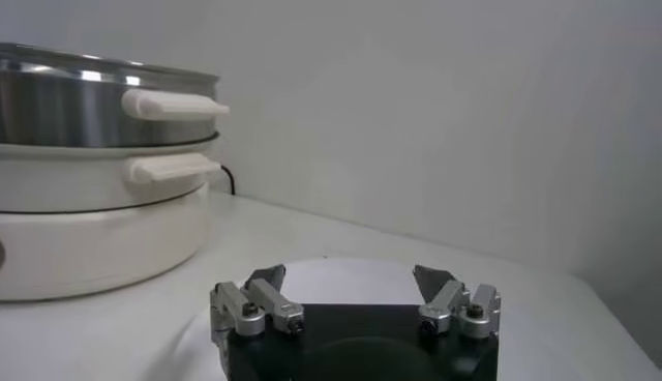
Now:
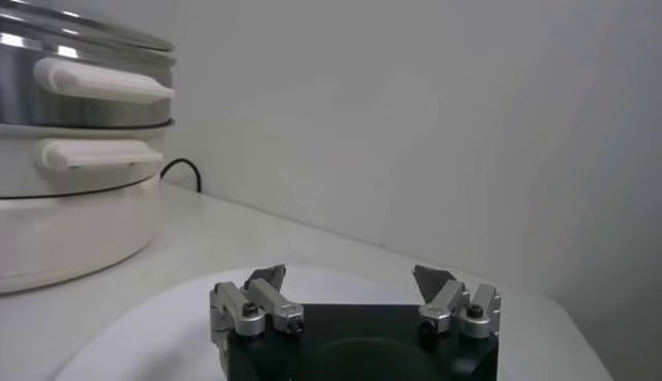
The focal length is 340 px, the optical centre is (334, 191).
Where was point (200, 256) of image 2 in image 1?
[249, 253]
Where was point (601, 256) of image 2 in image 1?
[620, 233]
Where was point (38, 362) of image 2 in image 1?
[143, 346]
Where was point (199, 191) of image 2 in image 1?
[233, 193]
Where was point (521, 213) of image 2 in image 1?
[541, 198]
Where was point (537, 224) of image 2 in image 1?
[556, 207]
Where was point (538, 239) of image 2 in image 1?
[558, 221]
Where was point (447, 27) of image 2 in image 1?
[462, 27]
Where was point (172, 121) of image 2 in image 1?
[218, 133]
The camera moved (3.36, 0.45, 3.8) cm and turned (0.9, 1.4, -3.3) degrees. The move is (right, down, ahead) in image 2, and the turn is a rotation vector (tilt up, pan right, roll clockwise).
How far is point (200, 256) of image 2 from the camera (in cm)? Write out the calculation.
Match in image 1: (249, 253)
Lens distortion: small
With the camera's turn undone = (249, 253) rotated by (-0.9, -1.4, 3.3) degrees = (236, 254)
Parallax in x = 236 - 200 = 36 px
Pixels from centre = 236 - 334 = -98 px
Depth = (focal length * move right - pixels from centre * move ahead) / parallax = (340 * 3.36 - (-98) * 3.8) / 36 = (1142.4 - (-372.4)) / 36 = 1514.8 / 36 = 42.1 cm
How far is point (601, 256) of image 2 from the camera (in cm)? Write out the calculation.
Match in image 1: (620, 233)
Lens distortion: small
With the camera's turn undone = (620, 233) rotated by (-0.9, -1.4, 3.3) degrees = (604, 253)
Parallax in x = 604 - 601 = 3 px, too small to triangulate
Depth by eye ~ 45.6 cm
